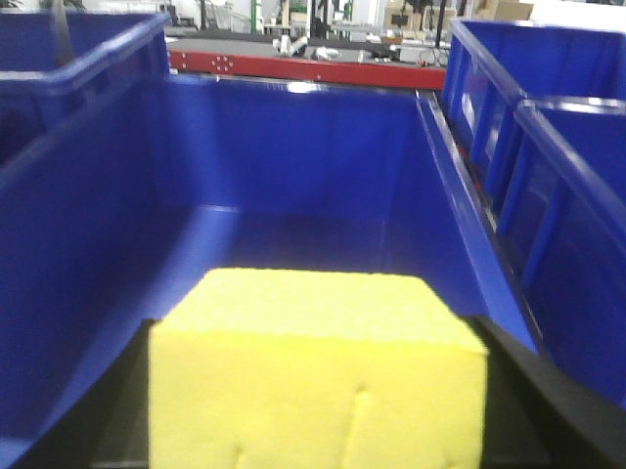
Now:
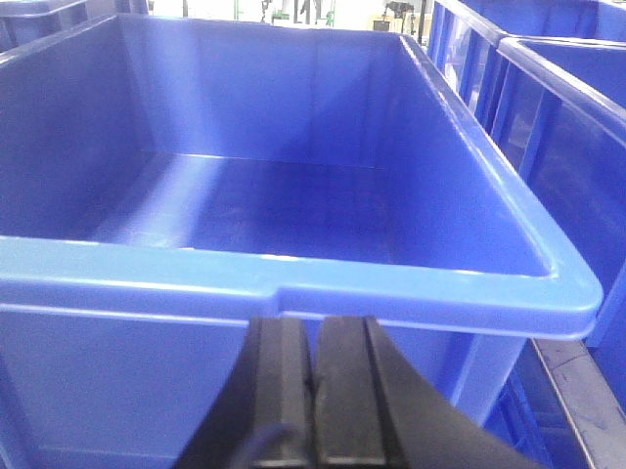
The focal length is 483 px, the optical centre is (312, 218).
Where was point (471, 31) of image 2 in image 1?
[489, 81]
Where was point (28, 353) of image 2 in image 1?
out of view
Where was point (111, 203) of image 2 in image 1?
[131, 268]
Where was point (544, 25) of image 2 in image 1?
[564, 59]
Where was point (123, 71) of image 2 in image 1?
[143, 133]
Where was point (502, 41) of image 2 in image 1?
[518, 105]
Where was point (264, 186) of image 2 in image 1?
[279, 245]
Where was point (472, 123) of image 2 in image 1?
[482, 242]
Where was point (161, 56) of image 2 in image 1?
[180, 117]
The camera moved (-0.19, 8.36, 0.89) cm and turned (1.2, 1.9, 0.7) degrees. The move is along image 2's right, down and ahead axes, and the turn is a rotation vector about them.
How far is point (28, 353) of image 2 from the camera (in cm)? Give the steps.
In image 1: out of view, so can't triangulate
Depth by eye ~ 19.2 cm
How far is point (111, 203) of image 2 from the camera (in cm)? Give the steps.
In image 1: (131, 268)
Lens distortion: small
Corrected for the turn = (131, 268) rotated by (-1.2, -1.9, -0.7) degrees = (113, 281)
Parallax in y = 281 - 203 = 78 px
Pixels from centre = 281 - 218 = 63 px
Depth = (focal length * move down - pixels from centre * move ahead) / parallax = (483 * 8.36 - 63 * 0.89) / 78 = (4037.88 - 56.07) / 78 = 3981.81 / 78 = 51.0 cm
